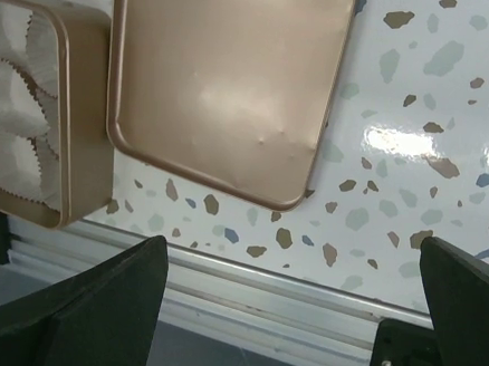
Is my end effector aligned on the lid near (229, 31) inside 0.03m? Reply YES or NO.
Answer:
NO
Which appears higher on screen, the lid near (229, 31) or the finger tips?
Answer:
the lid near (229, 31)
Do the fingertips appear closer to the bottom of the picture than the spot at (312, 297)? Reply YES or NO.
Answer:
NO
